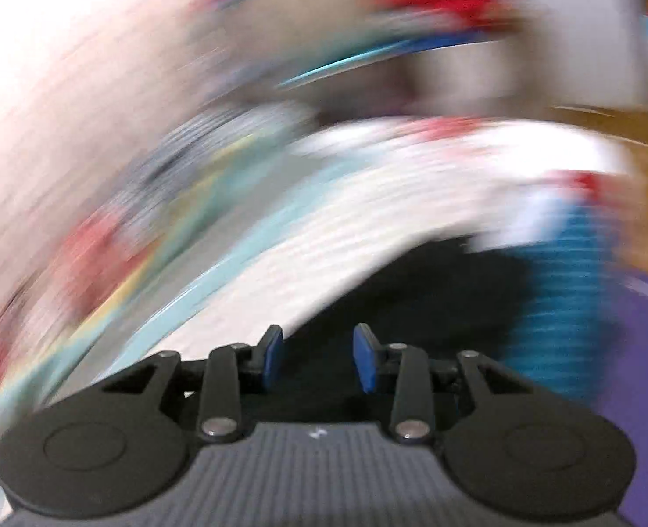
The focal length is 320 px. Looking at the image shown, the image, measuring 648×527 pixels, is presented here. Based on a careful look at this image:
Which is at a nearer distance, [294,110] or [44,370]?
[44,370]

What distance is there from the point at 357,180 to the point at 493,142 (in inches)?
8.55

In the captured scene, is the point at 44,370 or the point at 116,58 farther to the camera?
the point at 116,58

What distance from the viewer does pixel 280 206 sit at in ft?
1.94

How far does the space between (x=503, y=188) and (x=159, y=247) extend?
0.65 m

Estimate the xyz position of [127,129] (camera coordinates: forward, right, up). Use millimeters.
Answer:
(1129, -828, 563)

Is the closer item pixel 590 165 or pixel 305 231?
pixel 590 165

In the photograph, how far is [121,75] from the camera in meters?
1.03

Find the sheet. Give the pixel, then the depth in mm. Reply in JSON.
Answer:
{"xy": [323, 236], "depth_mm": 445}

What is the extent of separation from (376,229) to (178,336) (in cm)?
32.9

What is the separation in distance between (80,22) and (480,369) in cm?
167.4

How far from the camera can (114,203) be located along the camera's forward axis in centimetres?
71.3

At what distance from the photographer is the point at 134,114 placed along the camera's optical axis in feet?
3.69

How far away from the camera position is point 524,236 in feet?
0.85

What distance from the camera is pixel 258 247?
0.53m

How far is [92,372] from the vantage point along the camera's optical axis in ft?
1.72

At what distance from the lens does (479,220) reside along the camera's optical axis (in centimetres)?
30.3

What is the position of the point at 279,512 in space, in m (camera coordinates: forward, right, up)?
(0.038, -0.006, -0.037)
